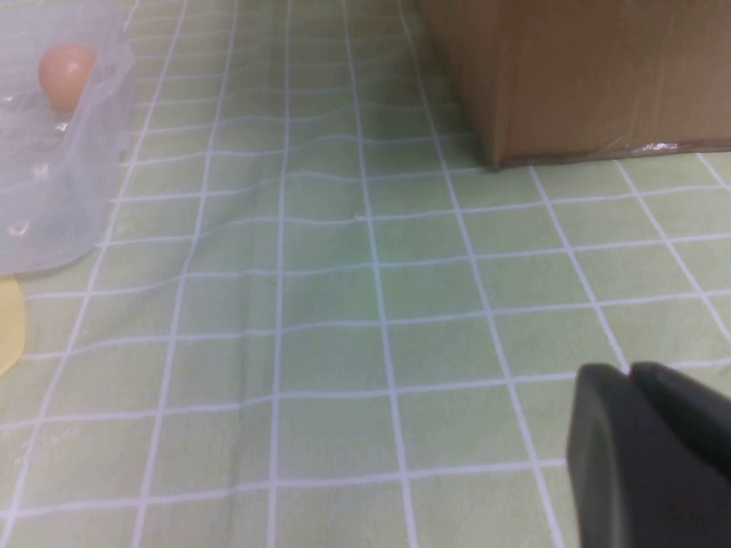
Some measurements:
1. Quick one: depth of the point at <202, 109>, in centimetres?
47.3
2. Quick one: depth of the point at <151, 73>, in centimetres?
52.4
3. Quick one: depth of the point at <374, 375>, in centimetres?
28.3
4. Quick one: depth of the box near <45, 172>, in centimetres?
32.1
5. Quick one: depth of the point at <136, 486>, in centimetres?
25.5
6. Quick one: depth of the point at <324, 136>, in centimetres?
42.9
